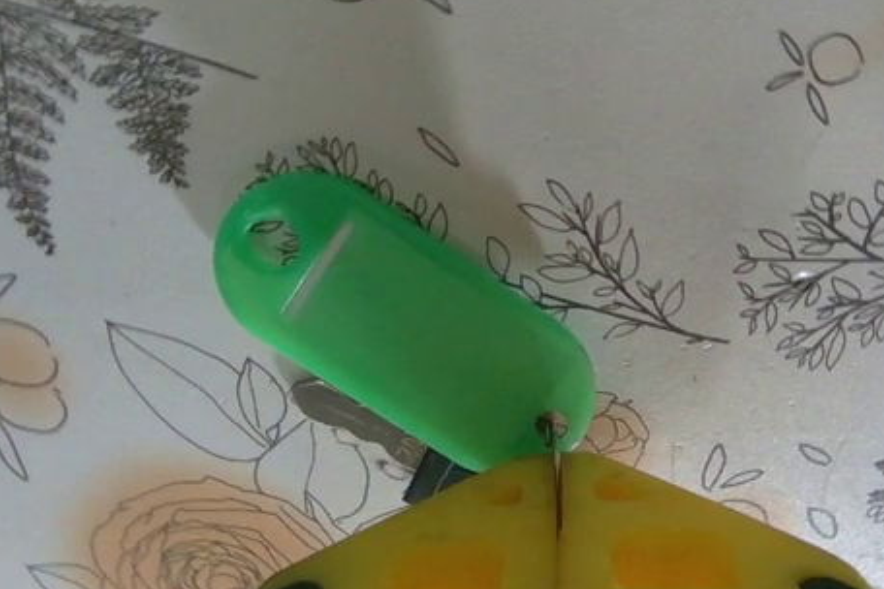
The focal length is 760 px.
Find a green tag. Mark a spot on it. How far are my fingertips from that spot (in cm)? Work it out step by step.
Where the fingertips would meet: at (556, 493), depth ≈ 9.3 cm
Green tag: at (375, 303), depth ≈ 8.8 cm
Forward = object depth - fingertip depth = 8.8 - 9.3 = -0.5 cm
Right of the fingertips ≈ -2.1 cm
Down from the fingertips ≈ -2.4 cm
Straight-line distance = √(forward² + right² + down²) = √((-0.5)² + (-2.1)² + (-2.4)²) = 3.2 cm
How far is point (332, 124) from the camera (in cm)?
8.4
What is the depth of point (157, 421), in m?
0.10
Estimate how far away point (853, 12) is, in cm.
7.8
